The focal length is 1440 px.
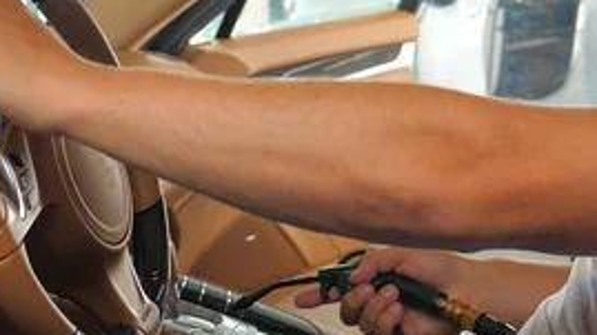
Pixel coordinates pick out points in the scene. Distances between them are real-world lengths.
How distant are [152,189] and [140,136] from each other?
0.75 m

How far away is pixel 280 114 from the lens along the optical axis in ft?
3.31

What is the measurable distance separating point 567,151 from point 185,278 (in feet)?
4.57

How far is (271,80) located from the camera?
1057 millimetres

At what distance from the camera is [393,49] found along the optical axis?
350cm

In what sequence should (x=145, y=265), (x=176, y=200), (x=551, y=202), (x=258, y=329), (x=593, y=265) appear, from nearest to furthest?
(x=551, y=202) < (x=593, y=265) < (x=145, y=265) < (x=258, y=329) < (x=176, y=200)

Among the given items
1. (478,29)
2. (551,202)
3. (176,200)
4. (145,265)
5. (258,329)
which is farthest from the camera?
(478,29)

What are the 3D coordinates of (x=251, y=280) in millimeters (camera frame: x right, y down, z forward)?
(-92, 222, 2836)

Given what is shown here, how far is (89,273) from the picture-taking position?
1.62 m

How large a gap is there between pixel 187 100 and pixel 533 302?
65cm

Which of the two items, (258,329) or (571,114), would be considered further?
(258,329)

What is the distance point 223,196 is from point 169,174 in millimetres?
42

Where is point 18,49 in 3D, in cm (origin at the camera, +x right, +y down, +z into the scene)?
(-22, -9, 110)

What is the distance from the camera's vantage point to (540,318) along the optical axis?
1365 millimetres

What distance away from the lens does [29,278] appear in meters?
1.31

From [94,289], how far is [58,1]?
33 centimetres

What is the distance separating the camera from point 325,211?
39.9 inches

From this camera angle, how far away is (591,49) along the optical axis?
7023 millimetres

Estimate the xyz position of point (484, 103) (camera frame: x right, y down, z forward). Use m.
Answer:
(0.13, -0.04, 1.00)

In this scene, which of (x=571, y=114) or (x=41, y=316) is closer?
(x=571, y=114)

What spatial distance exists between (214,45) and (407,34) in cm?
81

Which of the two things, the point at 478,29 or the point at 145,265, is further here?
the point at 478,29

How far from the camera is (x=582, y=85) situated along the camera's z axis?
690 cm
